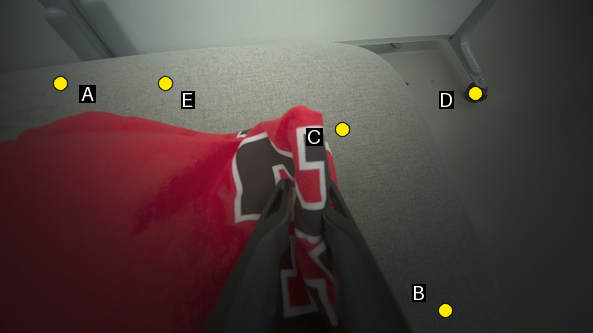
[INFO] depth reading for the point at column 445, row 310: 6.1 inches
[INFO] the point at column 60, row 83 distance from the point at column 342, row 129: 9.3 inches
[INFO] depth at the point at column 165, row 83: 7.5 inches
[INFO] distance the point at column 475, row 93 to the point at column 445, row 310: 24.4 inches
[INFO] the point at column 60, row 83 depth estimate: 6.8 inches
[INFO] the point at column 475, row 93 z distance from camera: 22.7 inches
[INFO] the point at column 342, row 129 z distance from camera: 8.2 inches
